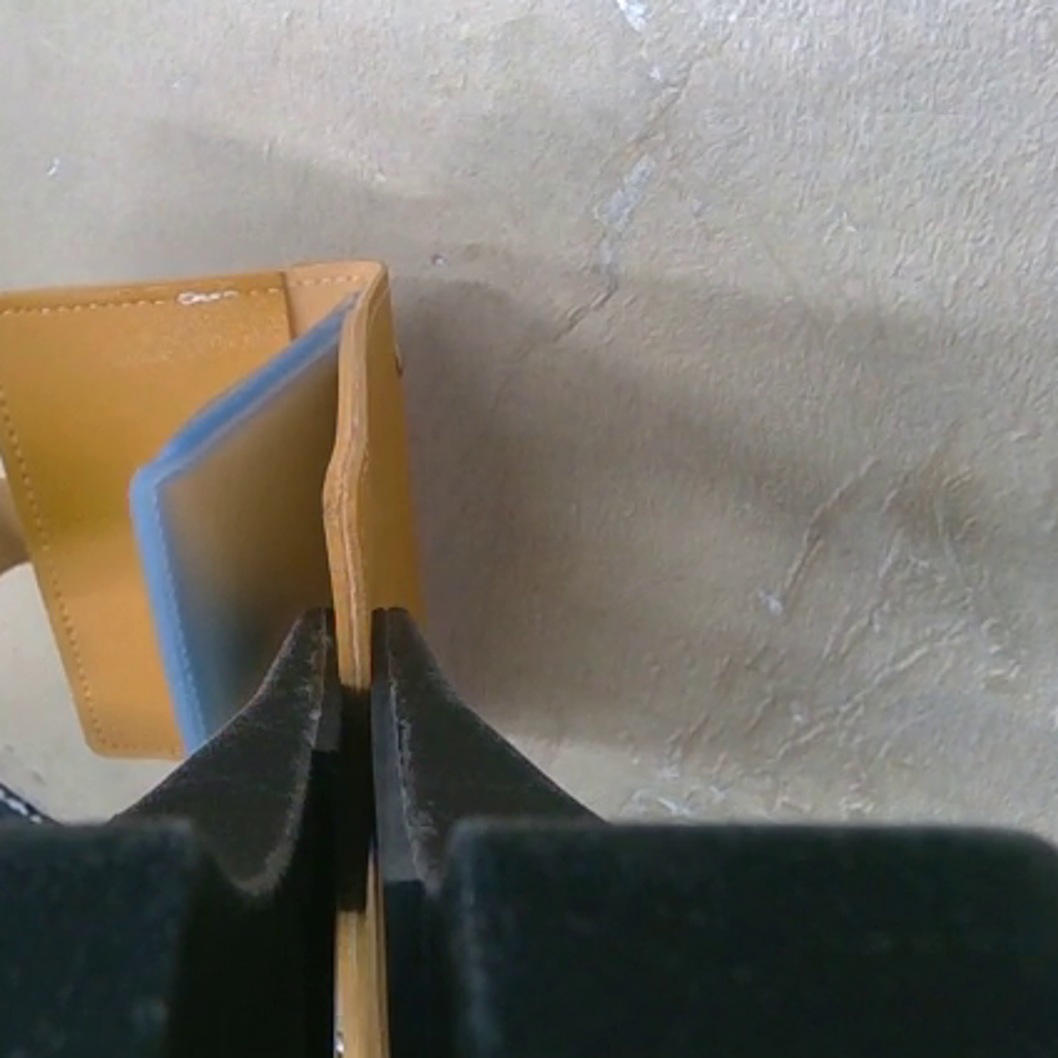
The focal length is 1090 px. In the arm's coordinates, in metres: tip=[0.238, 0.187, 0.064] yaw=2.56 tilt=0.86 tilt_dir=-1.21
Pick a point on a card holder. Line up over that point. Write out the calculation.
Card holder: pixel (197, 499)
Where the gripper would land: (579, 505)
Gap right in the image ≈ -0.010 m
Gap up in the image ≈ 0.022 m
Image right, in the arm's axes = (cos(yaw), sin(yaw)) = (cos(2.56), sin(2.56)) = (-0.836, 0.549)
Image up, in the arm's axes = (-sin(yaw), cos(yaw)) = (-0.549, -0.836)
Move = gap right × image right + gap up × image up = -0.010 × (-0.836, 0.549) + 0.022 × (-0.549, -0.836) = (-0.004, -0.024) m
Goal = tip + move = (0.238, 0.187) + (-0.004, -0.024) = (0.234, 0.163) m
Distance to move = √((-0.004)² + (-0.024)²) = 0.024 m
Already lined up (within 0.02 m)? 0.024 ≥ 0.02, so no
